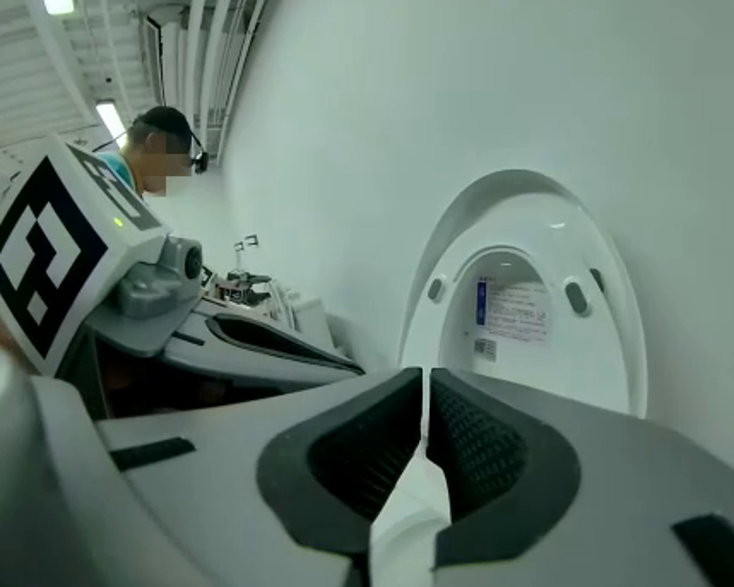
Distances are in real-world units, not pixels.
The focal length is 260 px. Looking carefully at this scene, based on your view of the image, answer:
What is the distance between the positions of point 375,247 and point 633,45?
790 millimetres

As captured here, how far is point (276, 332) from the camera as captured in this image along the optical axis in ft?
0.583

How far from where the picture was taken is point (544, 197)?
31.5 centimetres

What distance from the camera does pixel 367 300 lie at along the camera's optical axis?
0.972m

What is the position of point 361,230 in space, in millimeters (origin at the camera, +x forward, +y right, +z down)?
(861, -21, -210)

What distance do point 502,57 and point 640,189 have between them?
34.6cm

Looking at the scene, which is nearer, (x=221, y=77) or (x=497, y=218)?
(x=497, y=218)

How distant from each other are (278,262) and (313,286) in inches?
26.54

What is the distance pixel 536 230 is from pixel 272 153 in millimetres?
1659

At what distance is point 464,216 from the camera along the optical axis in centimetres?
43.4

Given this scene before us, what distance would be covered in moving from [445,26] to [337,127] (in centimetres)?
52.9

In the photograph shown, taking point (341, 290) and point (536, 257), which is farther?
point (341, 290)

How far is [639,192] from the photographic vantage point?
8.81 inches

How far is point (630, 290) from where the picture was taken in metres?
0.210

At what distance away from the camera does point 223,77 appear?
191.6 centimetres

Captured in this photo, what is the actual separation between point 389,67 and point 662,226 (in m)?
0.733

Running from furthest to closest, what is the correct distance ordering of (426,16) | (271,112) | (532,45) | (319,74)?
(271,112) → (319,74) → (426,16) → (532,45)

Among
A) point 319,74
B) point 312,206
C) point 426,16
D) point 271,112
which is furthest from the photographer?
point 271,112

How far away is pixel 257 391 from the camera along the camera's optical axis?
4.32 inches

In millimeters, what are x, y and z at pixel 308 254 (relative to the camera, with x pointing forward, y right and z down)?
(1351, -301, -196)

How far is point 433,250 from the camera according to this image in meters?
0.473

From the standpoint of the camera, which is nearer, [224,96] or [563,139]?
[563,139]

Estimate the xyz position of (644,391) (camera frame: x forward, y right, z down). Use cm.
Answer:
(19.3, 30.6, 13.4)
